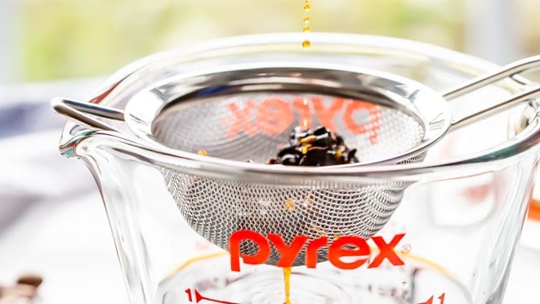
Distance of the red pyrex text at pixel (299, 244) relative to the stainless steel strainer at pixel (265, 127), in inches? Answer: ~3.3 inches
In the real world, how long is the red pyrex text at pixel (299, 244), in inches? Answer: ~1.4 inches
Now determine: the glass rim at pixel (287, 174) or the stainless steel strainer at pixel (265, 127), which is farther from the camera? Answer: the stainless steel strainer
